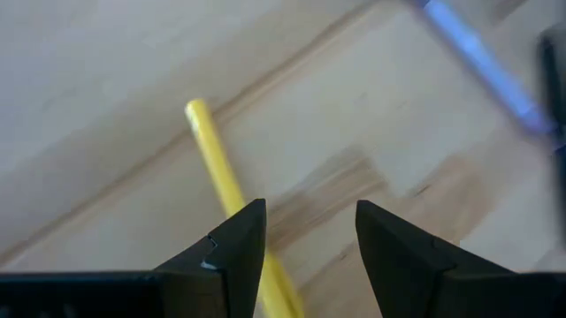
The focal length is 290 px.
- How far laterally do the gripper fingers have to travel to be aligned with the yellow pen at column 221, row 172, in mm?
- Left: 41 mm.
- How much more forward travel do the fingers need to be level with the yellow pen at column 221, row 172, in mm?
- ~33 mm.
